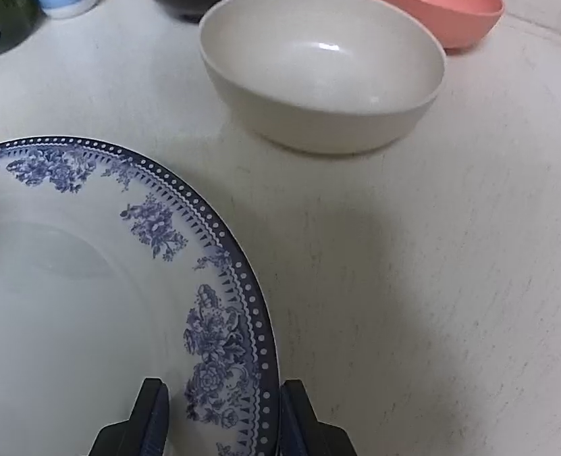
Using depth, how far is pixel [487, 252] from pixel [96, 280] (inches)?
6.9

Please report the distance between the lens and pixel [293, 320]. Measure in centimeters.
16.2

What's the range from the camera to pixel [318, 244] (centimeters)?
18.2

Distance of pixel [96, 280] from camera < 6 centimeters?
Nope.

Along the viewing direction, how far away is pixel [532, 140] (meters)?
0.240

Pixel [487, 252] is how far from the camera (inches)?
7.3

